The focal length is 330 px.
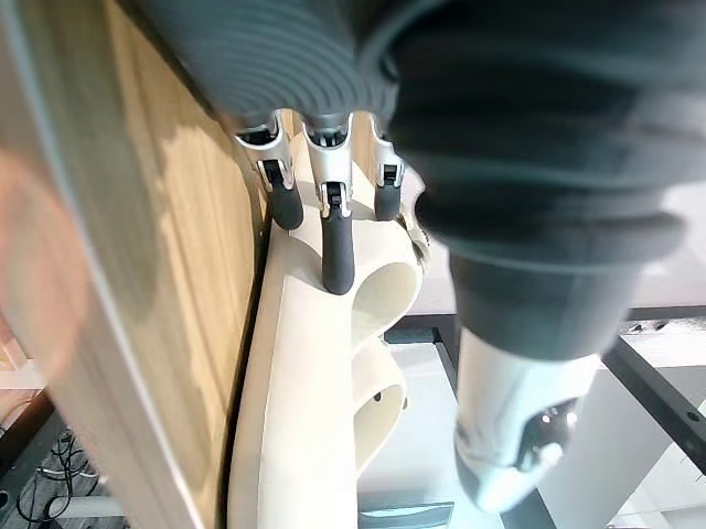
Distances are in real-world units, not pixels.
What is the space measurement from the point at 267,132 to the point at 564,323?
0.087 m

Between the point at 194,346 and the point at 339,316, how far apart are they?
5.6 centimetres

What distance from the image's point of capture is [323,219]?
11.8cm

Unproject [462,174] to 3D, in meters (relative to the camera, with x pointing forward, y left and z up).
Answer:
(0.057, -0.017, 0.017)

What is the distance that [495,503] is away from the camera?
91 mm

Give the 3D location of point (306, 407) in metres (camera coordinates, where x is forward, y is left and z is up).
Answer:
(0.091, 0.015, -0.037)

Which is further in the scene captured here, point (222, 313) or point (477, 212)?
point (222, 313)

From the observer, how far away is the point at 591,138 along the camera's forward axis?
0.159 ft

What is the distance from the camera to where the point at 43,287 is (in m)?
0.043

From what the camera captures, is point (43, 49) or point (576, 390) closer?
point (43, 49)

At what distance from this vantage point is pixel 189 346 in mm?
65

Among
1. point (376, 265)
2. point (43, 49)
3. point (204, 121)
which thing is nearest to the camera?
point (43, 49)

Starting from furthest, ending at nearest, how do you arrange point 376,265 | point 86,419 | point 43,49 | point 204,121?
point 376,265 → point 204,121 → point 86,419 → point 43,49

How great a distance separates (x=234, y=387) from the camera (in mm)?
92

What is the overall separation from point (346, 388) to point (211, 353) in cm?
4.4

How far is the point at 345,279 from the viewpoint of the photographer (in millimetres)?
121

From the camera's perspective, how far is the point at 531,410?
0.235 ft

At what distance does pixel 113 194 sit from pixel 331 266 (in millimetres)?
78

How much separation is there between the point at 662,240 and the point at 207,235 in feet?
0.281

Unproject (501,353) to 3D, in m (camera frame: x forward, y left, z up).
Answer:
(0.070, -0.029, -0.017)

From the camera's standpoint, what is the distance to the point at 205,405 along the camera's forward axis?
2.85 inches

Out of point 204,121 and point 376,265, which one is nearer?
point 204,121

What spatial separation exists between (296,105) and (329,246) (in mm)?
52
